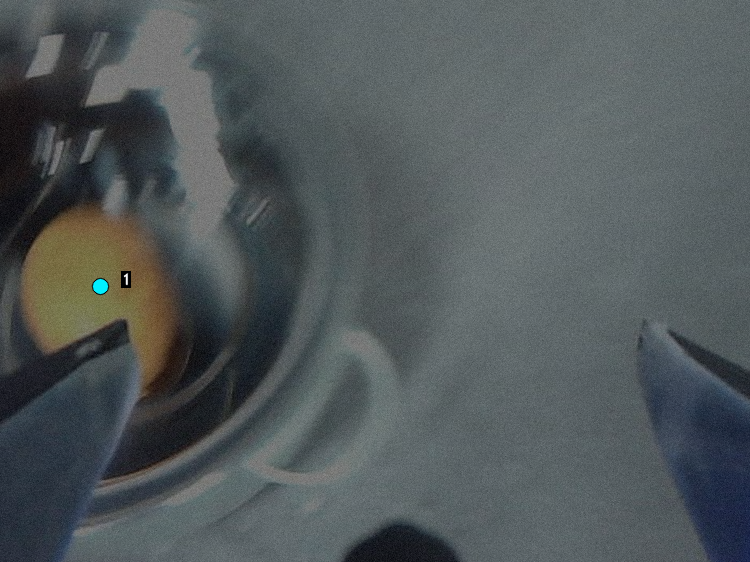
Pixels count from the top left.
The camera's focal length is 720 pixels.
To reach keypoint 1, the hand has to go left.
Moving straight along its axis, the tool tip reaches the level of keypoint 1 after 18 centimeters.
